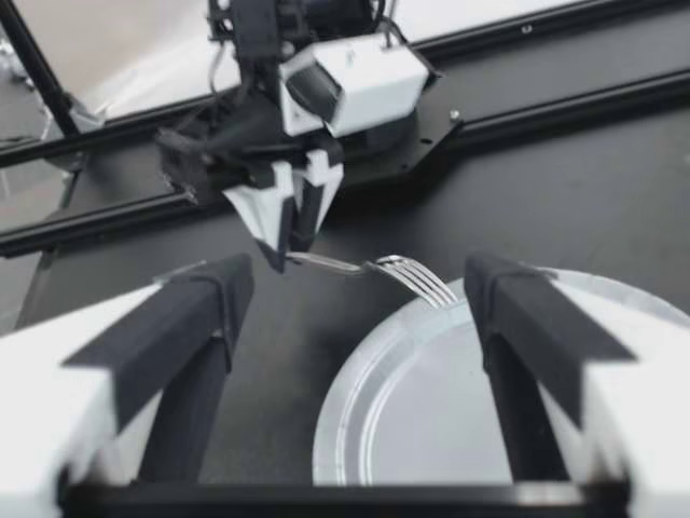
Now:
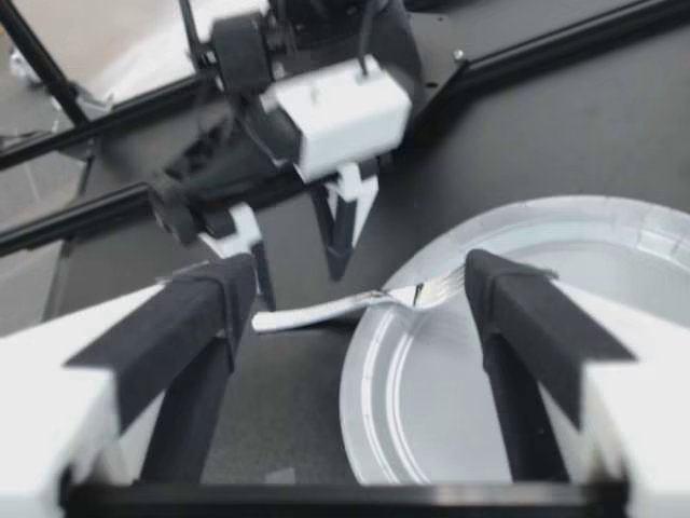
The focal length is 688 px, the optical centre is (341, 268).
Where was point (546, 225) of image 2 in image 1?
hidden
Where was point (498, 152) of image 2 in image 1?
[485, 215]
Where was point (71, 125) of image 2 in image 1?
[61, 135]
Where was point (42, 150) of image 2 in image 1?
[28, 157]
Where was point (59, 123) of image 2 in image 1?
[49, 132]
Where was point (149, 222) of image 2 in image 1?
[130, 242]
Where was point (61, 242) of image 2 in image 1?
[41, 254]
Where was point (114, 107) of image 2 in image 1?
[107, 122]
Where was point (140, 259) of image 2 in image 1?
[121, 281]
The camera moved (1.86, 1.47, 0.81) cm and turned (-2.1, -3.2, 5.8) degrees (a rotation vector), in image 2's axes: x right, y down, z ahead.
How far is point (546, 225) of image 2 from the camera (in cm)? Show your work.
In image 1: hidden, so can't triangulate
Depth by eye ≈ 47.3 cm
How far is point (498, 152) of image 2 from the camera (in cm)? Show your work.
In image 1: (485, 215)
Lens distortion: small
With the camera's turn undone = (485, 215) rotated by (2.1, 3.2, -5.8) degrees = (519, 172)
Shift in x = 519 - 498 = 21 px
Pixels from centre = 519 - 341 = 178 px
Depth = (focal length * move right - pixels from centre * move ahead) / shift = (688 * 1.86 - 178 * 0.81) / 21 = (1279.68 - 144.18) / 21 = 1135.5 / 21 = 54.1 cm
